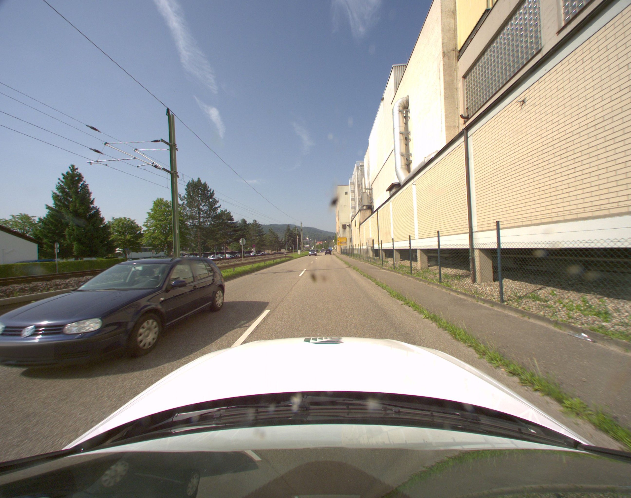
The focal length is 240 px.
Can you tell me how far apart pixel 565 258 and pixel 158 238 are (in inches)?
1872

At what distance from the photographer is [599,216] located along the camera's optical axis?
155 inches

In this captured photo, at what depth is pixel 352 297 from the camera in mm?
7430

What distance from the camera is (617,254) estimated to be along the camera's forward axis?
547 centimetres

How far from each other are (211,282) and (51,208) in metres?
39.2

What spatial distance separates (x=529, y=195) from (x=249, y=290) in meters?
8.79

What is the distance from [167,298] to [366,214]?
33444mm

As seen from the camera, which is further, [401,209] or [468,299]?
[401,209]

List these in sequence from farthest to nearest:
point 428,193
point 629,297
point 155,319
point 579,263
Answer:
point 428,193 > point 579,263 > point 629,297 > point 155,319

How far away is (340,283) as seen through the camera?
10518mm

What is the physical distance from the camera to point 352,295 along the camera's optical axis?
779 centimetres

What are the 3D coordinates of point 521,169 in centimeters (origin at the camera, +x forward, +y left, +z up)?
(549, -469, 179)

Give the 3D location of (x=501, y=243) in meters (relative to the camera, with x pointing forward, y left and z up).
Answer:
(6.26, -4.81, 0.12)

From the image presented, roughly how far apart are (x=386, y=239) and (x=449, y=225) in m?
10.6

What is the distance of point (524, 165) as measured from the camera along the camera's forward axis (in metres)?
5.41

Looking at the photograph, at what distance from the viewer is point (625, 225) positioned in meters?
3.60

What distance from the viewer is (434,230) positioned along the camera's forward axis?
408 inches

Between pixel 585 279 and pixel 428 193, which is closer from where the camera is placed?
pixel 585 279

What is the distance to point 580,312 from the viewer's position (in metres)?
4.21

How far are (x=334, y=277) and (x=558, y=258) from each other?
872 cm

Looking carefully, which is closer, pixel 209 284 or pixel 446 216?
pixel 209 284

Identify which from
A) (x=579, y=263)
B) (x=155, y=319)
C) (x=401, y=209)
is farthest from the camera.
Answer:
(x=401, y=209)

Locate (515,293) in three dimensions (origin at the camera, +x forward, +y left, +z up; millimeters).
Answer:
(5935, -4906, -1139)
